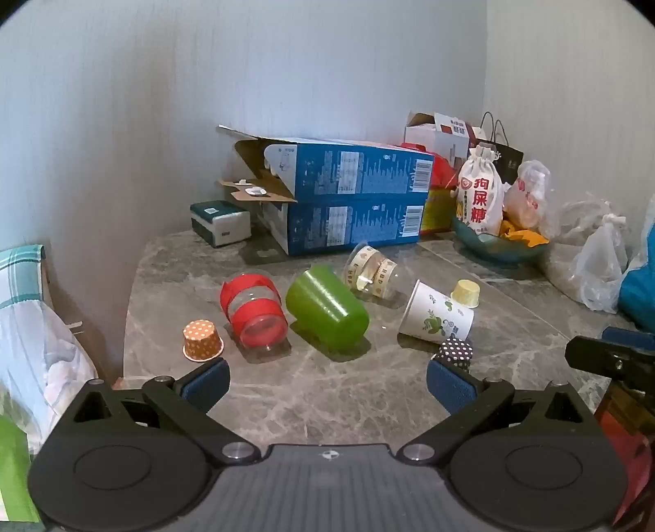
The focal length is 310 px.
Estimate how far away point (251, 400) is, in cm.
27.5
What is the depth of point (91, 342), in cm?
65.4
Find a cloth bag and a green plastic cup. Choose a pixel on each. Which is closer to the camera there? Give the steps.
Cloth bag: pixel (481, 192), depth: about 54.8 cm
Green plastic cup: pixel (321, 303), depth: about 32.9 cm
Depths: 32.9 < 54.8
Closer: green plastic cup
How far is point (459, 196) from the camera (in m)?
0.60
